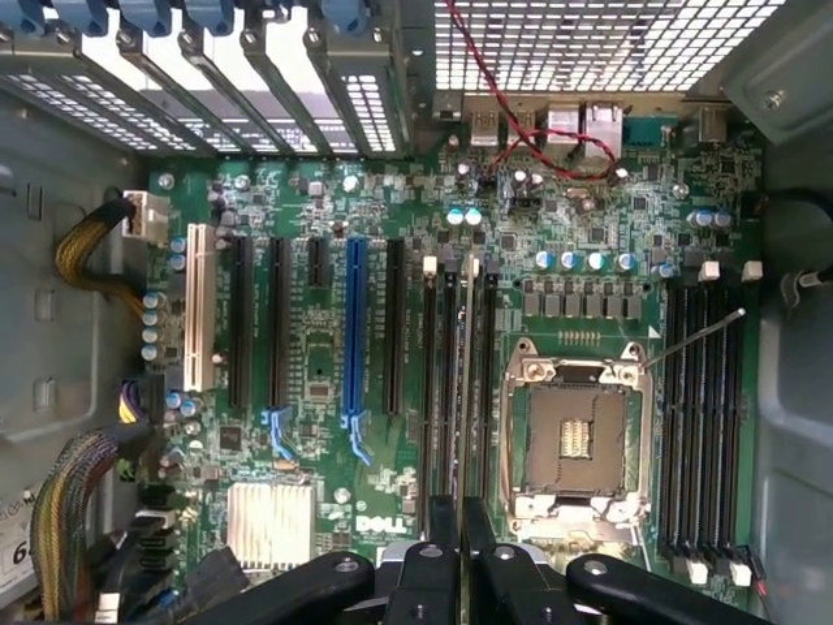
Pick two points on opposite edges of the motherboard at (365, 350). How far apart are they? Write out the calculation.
Actual size ~ 32.0 cm
Opposite edges: (145, 344), (754, 363)
Size in pixels = sqrt((754 - 145)**2 + (363 - 344)**2) = 609 px
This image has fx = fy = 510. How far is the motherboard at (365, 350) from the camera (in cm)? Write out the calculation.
Depth = focal length * actual size / size in pixels = 510 * 32.0 / 609 = 26.8 cm
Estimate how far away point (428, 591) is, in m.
0.08
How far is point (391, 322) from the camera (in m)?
0.27
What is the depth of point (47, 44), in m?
0.17
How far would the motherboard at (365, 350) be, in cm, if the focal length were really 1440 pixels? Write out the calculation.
Depth = focal length * actual size / size in pixels = 1440 * 32.0 / 609 = 75.7 cm
